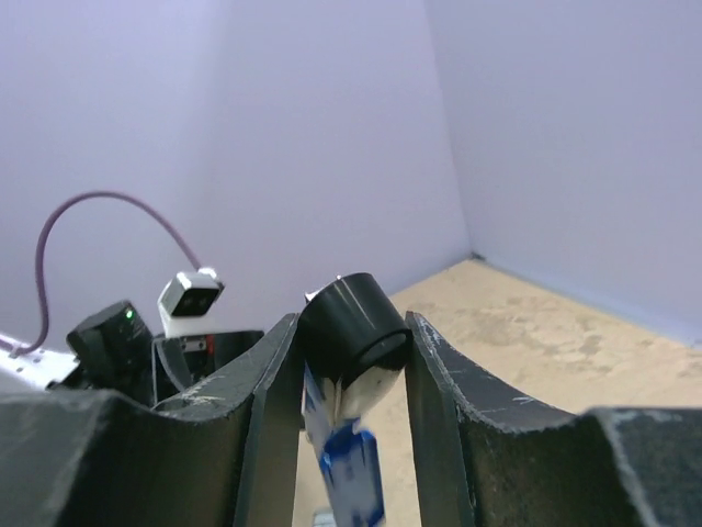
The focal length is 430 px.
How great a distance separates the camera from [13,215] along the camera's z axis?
673 millimetres

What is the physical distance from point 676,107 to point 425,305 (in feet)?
1.657

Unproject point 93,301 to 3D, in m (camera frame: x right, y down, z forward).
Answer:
(-0.466, 0.054, 0.749)

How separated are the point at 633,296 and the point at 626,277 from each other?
0.033 metres

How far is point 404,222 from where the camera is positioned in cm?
95.0

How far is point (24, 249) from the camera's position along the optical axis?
2.266 ft

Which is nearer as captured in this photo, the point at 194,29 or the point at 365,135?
the point at 194,29

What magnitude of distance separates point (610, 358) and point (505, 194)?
37.5 centimetres

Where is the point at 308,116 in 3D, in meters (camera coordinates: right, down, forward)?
(-0.096, -0.288, 0.809)

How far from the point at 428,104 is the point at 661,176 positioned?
48.2cm

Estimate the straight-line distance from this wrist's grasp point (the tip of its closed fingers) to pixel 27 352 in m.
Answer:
0.484

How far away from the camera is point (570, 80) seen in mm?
615

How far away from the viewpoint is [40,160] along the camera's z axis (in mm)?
667

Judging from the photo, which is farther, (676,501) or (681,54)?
(681,54)

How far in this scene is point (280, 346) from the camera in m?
0.109

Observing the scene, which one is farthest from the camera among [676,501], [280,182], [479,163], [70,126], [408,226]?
[408,226]

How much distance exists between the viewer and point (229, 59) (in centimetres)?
73.2

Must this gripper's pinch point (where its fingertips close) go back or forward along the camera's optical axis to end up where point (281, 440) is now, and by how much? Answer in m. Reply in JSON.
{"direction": "back", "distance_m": 0.058}

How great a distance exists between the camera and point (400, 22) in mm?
827

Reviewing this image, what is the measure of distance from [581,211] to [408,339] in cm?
67.2

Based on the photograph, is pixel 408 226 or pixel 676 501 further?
pixel 408 226

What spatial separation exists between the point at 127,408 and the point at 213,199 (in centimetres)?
79.6

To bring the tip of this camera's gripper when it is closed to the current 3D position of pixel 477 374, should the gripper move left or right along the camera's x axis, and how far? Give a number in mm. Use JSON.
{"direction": "right", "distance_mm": 26}

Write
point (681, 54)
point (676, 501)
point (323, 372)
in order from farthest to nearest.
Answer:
point (681, 54), point (323, 372), point (676, 501)

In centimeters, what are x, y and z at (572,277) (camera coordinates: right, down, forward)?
(37.8, 1.2, 76.5)

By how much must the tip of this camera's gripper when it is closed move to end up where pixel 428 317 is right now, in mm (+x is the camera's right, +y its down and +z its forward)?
(131, 72, 667)

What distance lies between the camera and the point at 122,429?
0.123 ft
